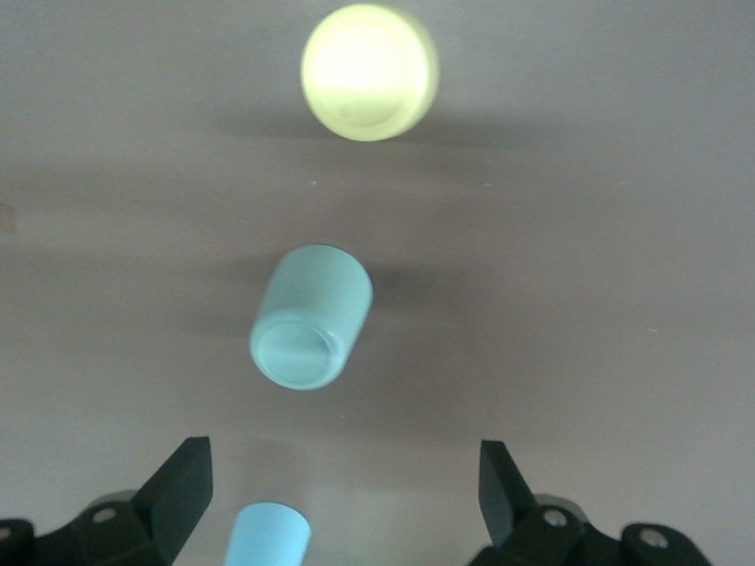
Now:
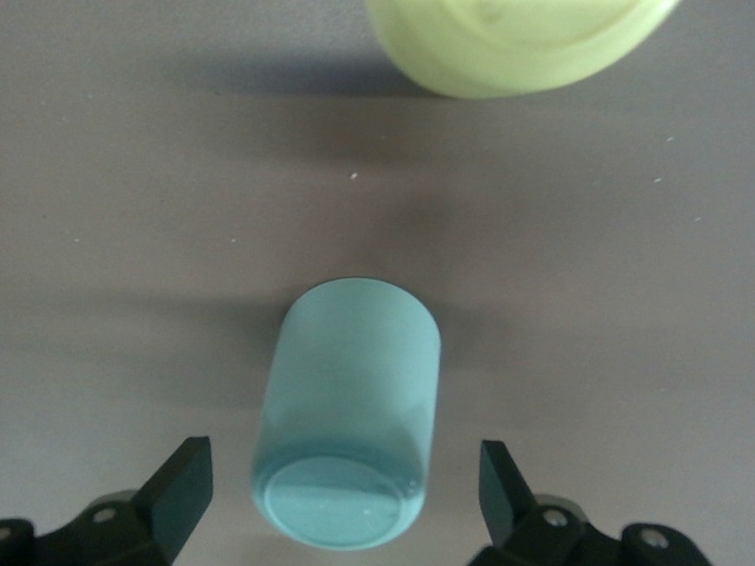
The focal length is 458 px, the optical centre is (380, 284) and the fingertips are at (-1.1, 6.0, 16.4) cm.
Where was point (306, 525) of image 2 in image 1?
[282, 369]
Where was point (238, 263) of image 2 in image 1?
[244, 235]
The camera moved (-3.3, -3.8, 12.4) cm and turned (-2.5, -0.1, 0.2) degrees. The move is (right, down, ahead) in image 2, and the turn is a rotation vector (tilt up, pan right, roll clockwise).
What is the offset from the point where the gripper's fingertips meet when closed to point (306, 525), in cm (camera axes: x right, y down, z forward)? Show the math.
In image 1: (282, 369)
Lens distortion: small
Corrected for the turn = (282, 369) rotated by (2.5, 0.1, -0.2) degrees = (284, 349)
Shift in y = 349 - 525 = -176 px
Pixels from centre = 349 - 284 = 65 px
Depth = (focal length × move down - pixels from centre × move ahead) / shift = (458 × (-3.8) - 65 × 12.4) / (-176) = (-1740.4 - 806) / (-176) = -2546.4 / (-176) = 14.5 cm
Right of the camera = (x - centre x) × depth / focal length = (306 - 380) × 14.5 / 458 = -2.3 cm
Down from the camera = (y - centre y) × depth / focal length = (525 - 284) × 14.5 / 458 = 7.6 cm
From the fingertips = (right, down, depth) - fingertips = (-2.3, 7.6, 14.5) - (-1.1, 6.0, 16.4) = (-1.2, 1.6, -1.9) cm
Between the fingers? maybe
